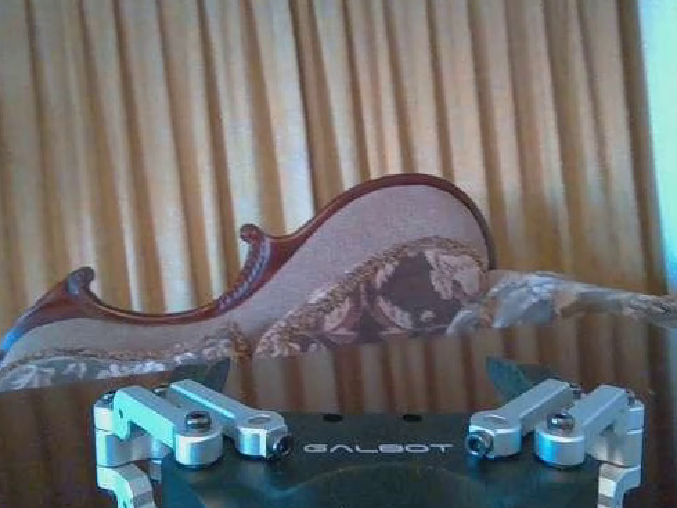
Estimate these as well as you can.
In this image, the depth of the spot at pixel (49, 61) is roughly 220.3 centimetres.
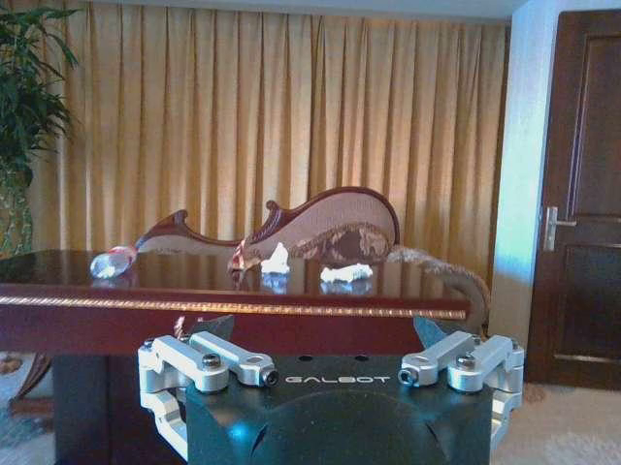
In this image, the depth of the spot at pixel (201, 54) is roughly 279.4 centimetres.
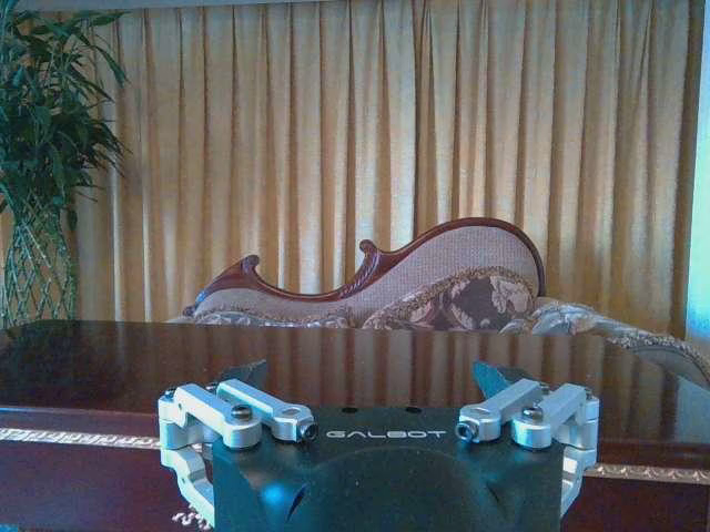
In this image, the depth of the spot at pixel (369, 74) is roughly 251.2 centimetres.
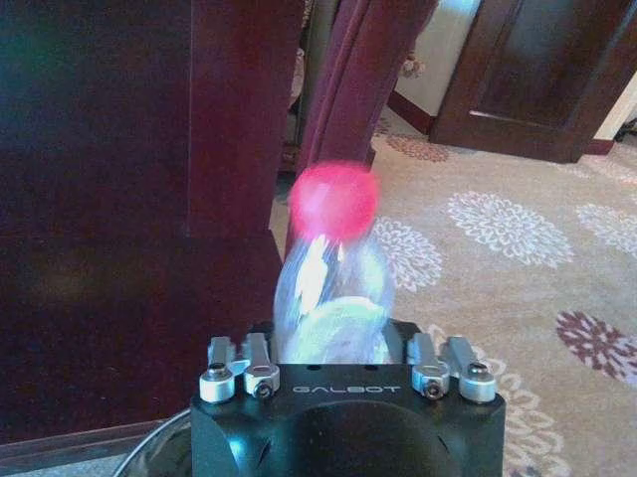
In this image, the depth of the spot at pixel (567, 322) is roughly 98.7 centimetres.
